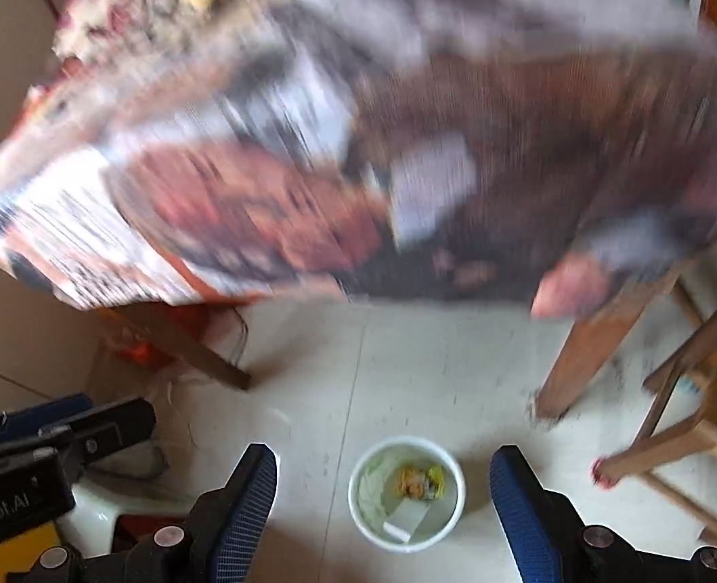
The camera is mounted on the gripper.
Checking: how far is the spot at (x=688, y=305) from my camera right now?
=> around 63 cm
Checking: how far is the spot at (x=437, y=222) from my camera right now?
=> around 24 cm
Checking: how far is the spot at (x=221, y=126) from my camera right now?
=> around 20 cm
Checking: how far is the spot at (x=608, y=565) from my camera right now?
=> around 6 cm
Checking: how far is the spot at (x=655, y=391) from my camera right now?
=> around 68 cm
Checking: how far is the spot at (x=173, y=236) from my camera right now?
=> around 30 cm
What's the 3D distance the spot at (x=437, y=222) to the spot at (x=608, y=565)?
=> around 20 cm
